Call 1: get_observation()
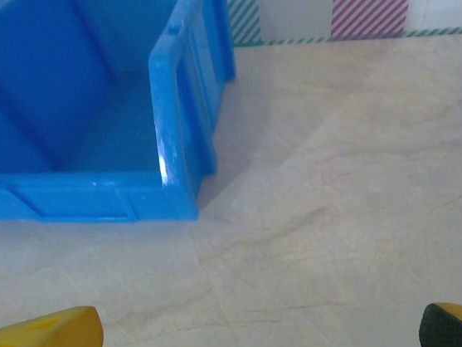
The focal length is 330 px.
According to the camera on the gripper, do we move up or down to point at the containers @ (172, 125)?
up
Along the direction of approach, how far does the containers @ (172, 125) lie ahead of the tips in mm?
102
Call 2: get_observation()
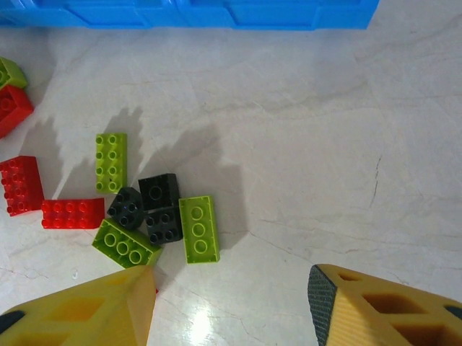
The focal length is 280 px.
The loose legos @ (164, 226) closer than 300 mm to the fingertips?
yes
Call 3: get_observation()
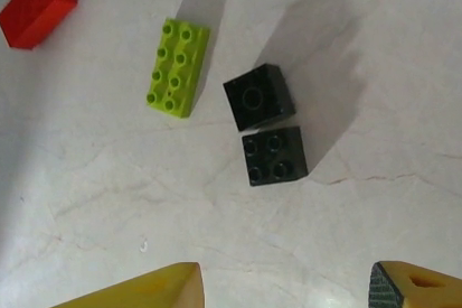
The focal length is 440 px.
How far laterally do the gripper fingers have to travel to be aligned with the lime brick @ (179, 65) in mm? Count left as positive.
69
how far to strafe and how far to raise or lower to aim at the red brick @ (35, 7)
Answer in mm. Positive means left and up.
[192, 2]
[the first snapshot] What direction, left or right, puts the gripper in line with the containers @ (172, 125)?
left
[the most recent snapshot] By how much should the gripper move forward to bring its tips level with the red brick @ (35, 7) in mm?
272
